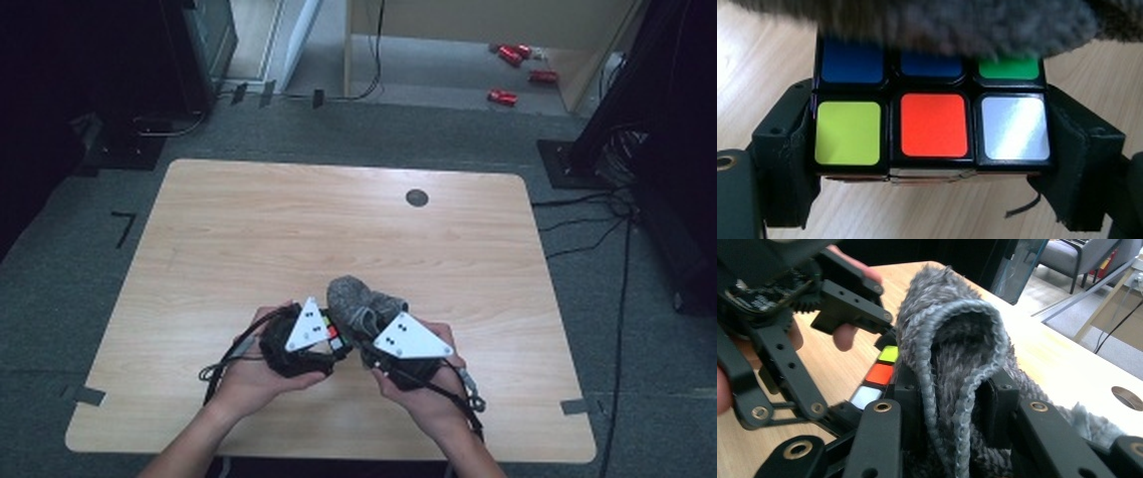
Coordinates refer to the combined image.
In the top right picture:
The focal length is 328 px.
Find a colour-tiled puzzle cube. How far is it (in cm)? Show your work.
Pixel: (931, 125)
Endpoints: (811, 108), (1046, 115)
Size in pixels = sqrt((1046 - 811)**2 + (115 - 108)**2) = 235 px
Real size ~ 4.9 cm
Distance from the camera = focal length * real size / size in pixels = 328 * 4.9 / 235 = 6.8 cm
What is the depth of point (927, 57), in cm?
7.1
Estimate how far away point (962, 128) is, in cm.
6.5
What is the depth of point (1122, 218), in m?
0.059
